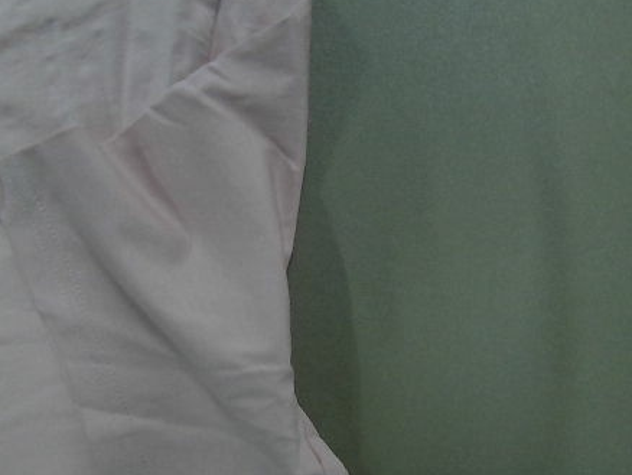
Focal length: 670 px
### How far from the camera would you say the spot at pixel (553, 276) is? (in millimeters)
252 millimetres.

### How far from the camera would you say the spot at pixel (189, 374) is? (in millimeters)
260 millimetres.

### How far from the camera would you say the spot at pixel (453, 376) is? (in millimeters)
255 millimetres.

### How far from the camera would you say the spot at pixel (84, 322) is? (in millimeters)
271 millimetres.

